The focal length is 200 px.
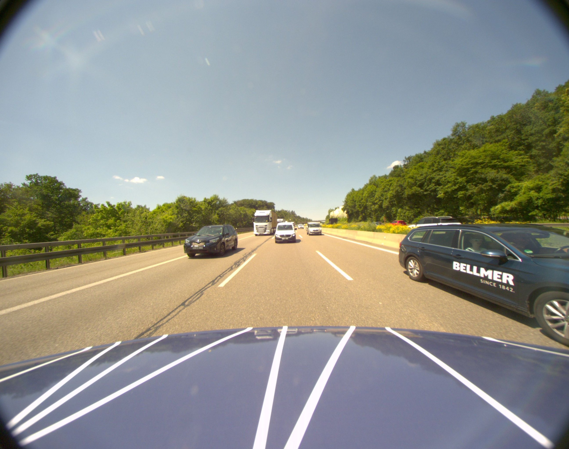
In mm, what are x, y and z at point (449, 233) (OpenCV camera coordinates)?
(3752, 162, 4584)

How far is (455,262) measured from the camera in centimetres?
393

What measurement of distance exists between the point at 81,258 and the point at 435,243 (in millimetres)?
15325

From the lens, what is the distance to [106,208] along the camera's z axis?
26156 mm

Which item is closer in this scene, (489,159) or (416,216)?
(489,159)

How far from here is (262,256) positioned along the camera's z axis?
35.6 ft

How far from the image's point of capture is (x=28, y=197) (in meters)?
46.7

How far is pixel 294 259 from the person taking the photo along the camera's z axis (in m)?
9.58

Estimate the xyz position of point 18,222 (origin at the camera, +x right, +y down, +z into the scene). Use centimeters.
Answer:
(-5012, -86, 3749)

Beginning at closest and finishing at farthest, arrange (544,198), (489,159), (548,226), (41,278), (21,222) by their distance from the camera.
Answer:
(41,278) < (548,226) < (544,198) < (489,159) < (21,222)

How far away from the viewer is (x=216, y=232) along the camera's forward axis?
38.0ft

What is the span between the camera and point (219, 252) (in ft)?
33.0

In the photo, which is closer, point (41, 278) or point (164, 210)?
point (41, 278)

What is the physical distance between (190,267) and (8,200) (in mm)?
64829

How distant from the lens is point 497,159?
29.4 metres

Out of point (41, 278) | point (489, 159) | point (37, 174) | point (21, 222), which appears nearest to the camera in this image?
point (41, 278)

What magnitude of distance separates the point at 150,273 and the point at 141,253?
8.00m

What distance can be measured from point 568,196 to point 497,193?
25.5ft

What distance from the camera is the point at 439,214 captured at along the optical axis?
3730 cm

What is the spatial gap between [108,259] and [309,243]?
13611 millimetres

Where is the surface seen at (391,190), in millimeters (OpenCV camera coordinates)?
(29216, -10139, 55341)

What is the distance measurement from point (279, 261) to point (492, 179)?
3507cm

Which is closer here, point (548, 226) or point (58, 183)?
point (548, 226)
